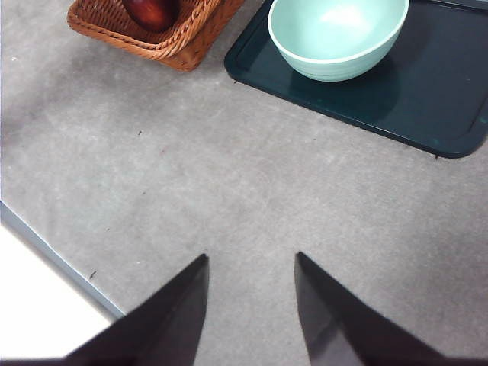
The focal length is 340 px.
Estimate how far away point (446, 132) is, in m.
0.288
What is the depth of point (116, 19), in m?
0.451
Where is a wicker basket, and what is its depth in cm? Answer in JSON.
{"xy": [180, 47], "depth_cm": 34.4}
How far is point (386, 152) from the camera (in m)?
0.301
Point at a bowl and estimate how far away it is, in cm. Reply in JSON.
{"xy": [331, 40], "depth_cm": 35.7}
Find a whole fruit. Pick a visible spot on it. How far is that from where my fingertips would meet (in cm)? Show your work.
Where the fingertips would meet: pixel (252, 264), depth ≈ 12.3 cm
Whole fruit: pixel (155, 15), depth ≈ 40.7 cm
Forward = object depth - fingertip depth = 40.7 - 12.3 = 28.4 cm
Right of the fingertips ≈ -11.3 cm
Down from the fingertips ≈ -22.6 cm
Total distance = √(forward² + right² + down²) = √(28.4² + (-11.3)² + (-22.6)²) = 38.0 cm
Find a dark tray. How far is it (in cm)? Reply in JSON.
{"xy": [422, 98], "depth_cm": 30.6}
